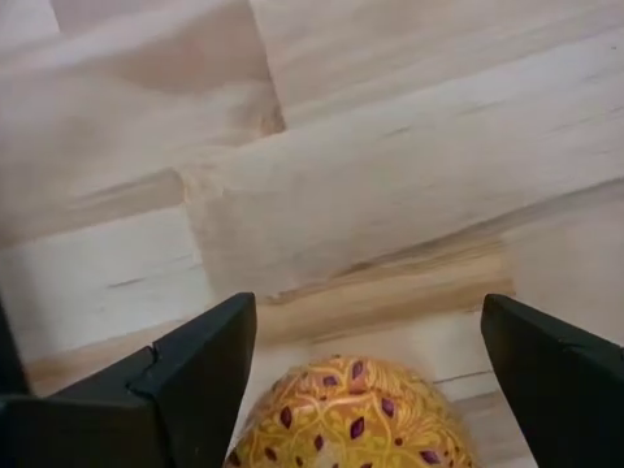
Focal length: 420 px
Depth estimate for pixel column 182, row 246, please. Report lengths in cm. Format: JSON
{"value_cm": 12.9}
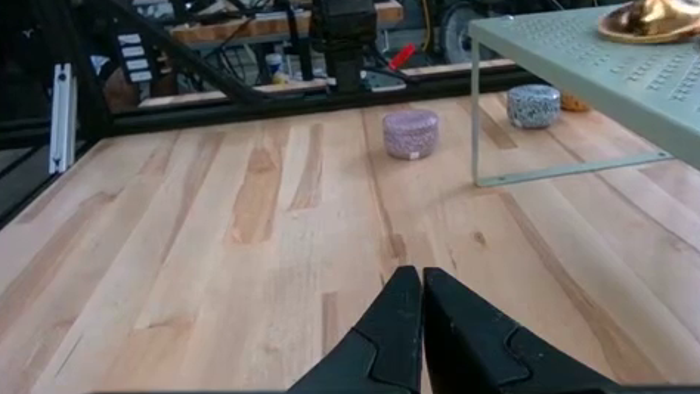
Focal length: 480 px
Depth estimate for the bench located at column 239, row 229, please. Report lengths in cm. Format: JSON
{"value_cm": 43.6}
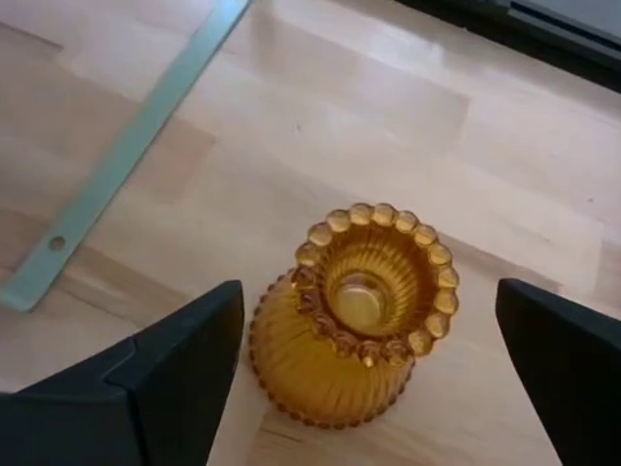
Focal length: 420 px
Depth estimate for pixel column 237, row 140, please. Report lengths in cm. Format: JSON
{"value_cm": 21.1}
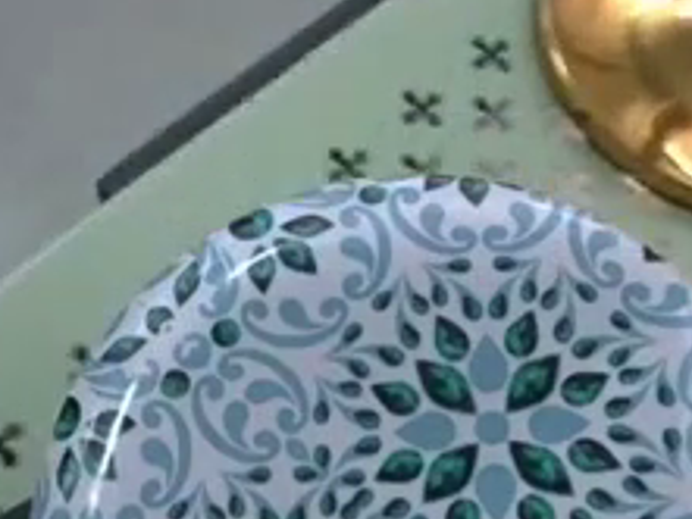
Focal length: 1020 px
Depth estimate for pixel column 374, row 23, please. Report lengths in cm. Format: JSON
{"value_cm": 16.5}
